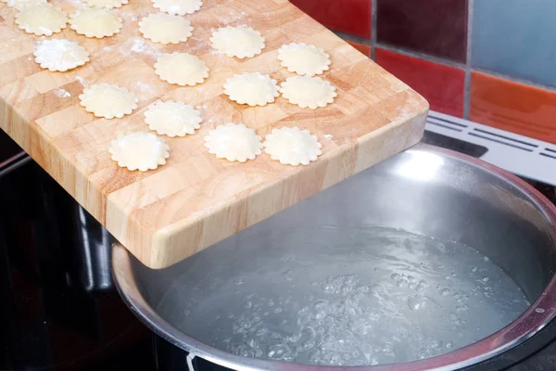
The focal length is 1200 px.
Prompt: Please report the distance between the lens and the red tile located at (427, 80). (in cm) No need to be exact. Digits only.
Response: 128

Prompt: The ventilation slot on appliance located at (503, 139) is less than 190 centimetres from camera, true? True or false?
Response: True.

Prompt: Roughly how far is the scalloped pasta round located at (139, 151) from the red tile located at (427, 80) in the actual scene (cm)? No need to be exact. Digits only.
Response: 42

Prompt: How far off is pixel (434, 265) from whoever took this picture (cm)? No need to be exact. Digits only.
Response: 113

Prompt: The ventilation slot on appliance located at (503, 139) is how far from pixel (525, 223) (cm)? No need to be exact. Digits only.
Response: 15

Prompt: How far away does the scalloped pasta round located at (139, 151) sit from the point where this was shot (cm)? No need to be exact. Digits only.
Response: 98

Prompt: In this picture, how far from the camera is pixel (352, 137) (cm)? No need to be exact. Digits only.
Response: 102

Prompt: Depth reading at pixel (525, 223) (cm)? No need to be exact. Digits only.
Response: 110

